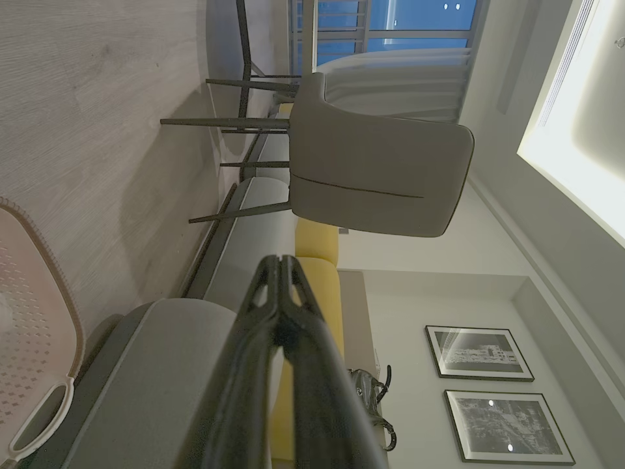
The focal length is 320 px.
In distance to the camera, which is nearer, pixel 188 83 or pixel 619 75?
pixel 188 83

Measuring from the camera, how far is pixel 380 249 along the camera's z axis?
2.64 meters

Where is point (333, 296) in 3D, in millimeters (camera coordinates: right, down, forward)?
(125, 386, 2048)

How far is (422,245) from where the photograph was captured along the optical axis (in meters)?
2.69

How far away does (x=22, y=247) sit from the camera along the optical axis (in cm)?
37.1

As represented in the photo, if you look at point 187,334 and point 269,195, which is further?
point 269,195

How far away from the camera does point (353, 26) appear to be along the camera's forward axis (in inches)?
123.29

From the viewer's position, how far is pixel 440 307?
97.55 inches

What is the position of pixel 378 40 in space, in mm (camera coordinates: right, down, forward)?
(676, -1994, 3216)

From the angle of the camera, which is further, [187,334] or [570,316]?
[570,316]

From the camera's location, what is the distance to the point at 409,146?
3.000 ft

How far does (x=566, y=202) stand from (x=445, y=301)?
113.5 cm

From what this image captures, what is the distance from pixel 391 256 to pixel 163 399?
221.7cm

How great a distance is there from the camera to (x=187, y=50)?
1.08 meters

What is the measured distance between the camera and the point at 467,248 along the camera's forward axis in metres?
2.68

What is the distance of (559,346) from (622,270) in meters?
0.58

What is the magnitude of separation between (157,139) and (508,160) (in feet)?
10.67
